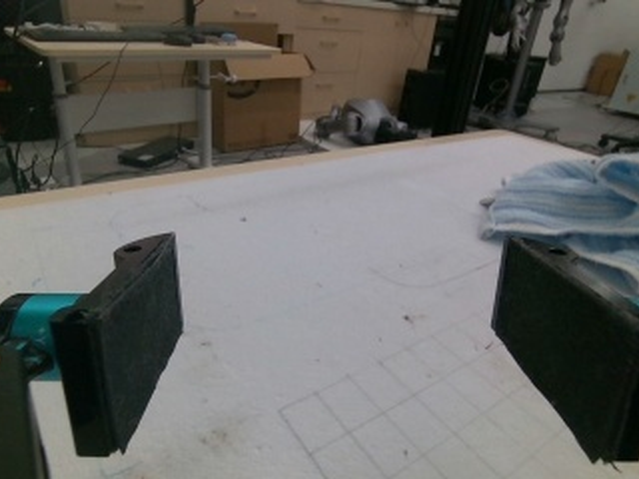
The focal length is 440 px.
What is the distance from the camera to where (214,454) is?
0.545 ft

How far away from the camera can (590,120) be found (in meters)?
3.631

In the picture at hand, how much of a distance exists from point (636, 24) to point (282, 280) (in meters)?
5.406

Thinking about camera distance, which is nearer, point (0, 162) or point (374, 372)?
point (374, 372)

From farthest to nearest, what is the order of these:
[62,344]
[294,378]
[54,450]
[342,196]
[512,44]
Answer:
[512,44]
[342,196]
[294,378]
[54,450]
[62,344]

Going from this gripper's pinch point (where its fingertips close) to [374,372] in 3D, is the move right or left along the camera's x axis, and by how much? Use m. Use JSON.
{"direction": "right", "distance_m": 0.023}

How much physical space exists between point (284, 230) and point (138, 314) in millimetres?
256

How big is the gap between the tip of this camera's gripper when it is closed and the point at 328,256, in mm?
193

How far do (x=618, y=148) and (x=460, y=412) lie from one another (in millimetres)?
3698

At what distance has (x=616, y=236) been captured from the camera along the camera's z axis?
33.2 centimetres

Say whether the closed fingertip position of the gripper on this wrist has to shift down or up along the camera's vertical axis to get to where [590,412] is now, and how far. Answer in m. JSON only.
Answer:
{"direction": "down", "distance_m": 0.021}

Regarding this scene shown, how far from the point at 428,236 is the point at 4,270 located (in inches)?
11.69

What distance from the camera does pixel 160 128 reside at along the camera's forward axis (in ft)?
7.443

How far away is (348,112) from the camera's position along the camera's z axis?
261.0cm

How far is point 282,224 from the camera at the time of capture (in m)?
0.343

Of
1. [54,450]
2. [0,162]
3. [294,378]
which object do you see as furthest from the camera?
[0,162]

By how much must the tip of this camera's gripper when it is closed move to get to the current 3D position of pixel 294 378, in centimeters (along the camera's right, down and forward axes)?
(-1.5, 5.8, 9.1)

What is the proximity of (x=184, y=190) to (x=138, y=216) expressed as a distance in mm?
61

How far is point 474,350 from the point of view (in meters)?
0.236

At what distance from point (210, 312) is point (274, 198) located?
16.6 cm

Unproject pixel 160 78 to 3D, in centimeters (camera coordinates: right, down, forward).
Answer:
(-74.4, -75.3, 198.6)

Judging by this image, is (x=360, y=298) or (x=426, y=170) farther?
(x=426, y=170)

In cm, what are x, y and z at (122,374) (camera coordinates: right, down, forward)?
(-3.4, 2.3, 7.3)

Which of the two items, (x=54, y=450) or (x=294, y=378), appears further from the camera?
(x=294, y=378)

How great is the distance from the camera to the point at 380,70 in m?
3.100

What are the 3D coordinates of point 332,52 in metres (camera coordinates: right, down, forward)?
(0.082, -1.222, 2.838)

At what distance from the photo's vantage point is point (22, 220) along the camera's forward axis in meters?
0.308
